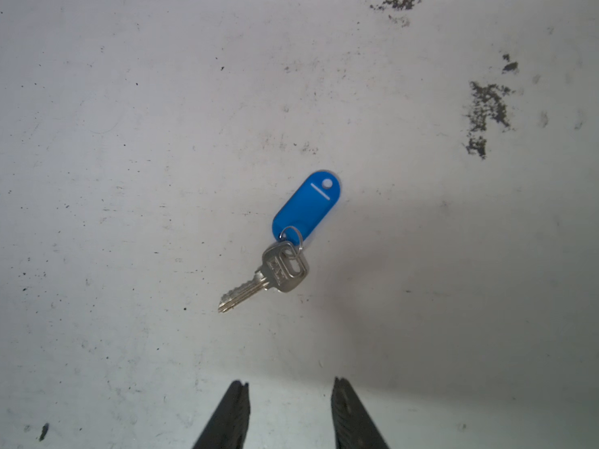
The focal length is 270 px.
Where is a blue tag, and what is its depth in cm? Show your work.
Pixel: (317, 195)
Edge pixels: (292, 195), (321, 219)
Size in the image = sqrt((321 - 292)^2 + (219 - 195)^2) = 38 px
True size: about 2.2 cm
Depth = focal length * true size / size in the image = 270 * 2.2 / 38 = 15.6 cm
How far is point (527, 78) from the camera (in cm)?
16.3
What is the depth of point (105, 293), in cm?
16.3
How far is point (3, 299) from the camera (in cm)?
16.9
